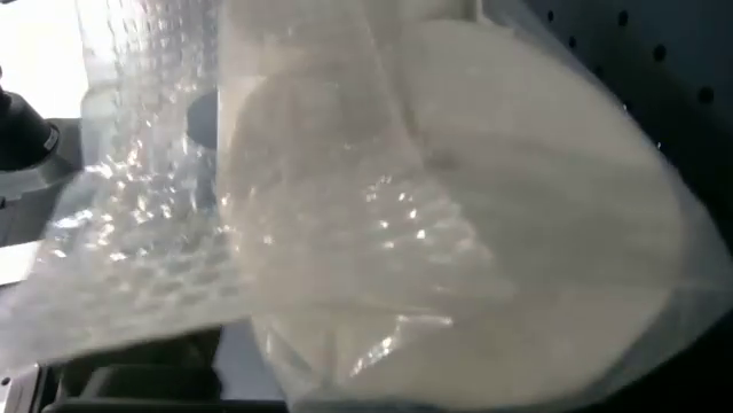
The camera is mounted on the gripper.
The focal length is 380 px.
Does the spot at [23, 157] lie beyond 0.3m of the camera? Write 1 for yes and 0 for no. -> 1
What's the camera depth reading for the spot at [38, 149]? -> Approximately 0.448m
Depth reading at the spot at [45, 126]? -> Approximately 0.461m
